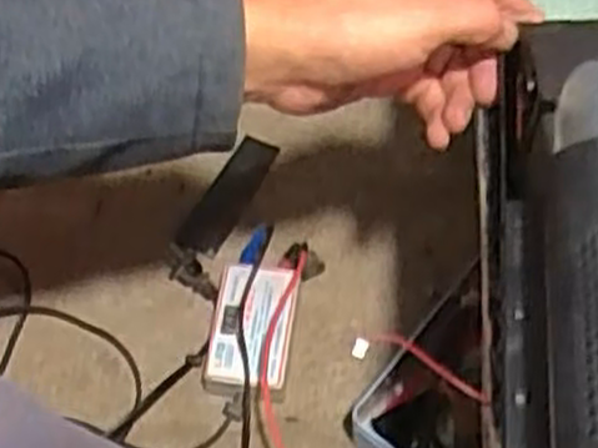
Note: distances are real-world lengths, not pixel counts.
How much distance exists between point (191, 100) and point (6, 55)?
0.08 metres

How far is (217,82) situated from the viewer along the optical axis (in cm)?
44.2

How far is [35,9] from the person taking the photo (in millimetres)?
420

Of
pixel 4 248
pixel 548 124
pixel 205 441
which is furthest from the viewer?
pixel 4 248

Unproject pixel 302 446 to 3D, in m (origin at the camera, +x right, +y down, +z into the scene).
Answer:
(0.003, 0.160, 0.712)

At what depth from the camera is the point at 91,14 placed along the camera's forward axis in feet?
1.39

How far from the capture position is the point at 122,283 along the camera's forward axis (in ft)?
2.54

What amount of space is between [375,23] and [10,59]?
0.520 feet

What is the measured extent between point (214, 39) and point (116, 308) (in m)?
0.37

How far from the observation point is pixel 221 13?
16.99 inches

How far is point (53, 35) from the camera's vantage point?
1.379 feet

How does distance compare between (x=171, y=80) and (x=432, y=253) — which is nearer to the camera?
(x=171, y=80)

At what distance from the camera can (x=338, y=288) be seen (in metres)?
0.77

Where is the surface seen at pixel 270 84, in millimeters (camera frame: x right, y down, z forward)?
(-13, -65, 463)

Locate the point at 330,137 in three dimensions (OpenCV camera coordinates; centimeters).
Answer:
(2.6, -7.3, 84.0)

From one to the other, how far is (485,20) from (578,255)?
15.1 centimetres

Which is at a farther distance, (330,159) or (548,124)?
(330,159)

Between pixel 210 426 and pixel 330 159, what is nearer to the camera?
pixel 210 426

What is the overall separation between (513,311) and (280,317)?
0.34 metres

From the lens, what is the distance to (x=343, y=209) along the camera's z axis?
2.626 feet

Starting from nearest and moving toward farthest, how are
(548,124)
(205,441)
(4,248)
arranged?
(548,124) → (205,441) → (4,248)

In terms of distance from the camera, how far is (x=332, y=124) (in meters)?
0.83

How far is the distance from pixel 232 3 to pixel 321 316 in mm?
366
